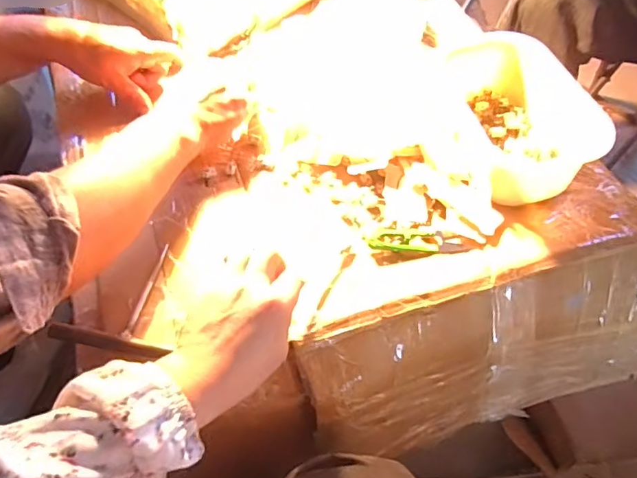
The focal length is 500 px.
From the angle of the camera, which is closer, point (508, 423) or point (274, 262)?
point (274, 262)

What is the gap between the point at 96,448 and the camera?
26.8 centimetres

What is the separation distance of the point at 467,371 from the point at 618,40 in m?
0.766

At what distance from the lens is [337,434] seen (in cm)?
45.6

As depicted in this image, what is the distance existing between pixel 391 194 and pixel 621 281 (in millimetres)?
244

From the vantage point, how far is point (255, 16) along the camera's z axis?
65.1 centimetres

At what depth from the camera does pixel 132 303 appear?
0.430 m

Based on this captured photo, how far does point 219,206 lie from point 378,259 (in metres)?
0.167

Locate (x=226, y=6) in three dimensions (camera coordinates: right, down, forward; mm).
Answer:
(-114, -287, 622)

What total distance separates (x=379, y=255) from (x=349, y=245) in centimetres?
3.0

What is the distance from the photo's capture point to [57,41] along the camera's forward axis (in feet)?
1.660

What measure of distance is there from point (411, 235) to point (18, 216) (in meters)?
0.328

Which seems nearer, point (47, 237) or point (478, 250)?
point (47, 237)

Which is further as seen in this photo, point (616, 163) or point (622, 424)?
point (616, 163)

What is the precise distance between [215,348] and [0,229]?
0.152m

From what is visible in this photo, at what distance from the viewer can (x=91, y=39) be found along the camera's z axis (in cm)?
51.3

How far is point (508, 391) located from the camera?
52.9 centimetres

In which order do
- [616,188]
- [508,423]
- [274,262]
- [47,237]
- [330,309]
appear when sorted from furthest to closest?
[508,423], [616,188], [330,309], [274,262], [47,237]

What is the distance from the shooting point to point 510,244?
48.8 centimetres

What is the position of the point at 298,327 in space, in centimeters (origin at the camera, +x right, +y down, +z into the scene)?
(-1.7, 7.5, 43.1)

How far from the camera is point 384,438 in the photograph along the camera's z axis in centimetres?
48.8

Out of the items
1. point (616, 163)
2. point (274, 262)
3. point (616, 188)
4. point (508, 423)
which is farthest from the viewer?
point (616, 163)

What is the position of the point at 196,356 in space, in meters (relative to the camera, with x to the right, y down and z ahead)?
(-0.078, 0.075, 0.322)
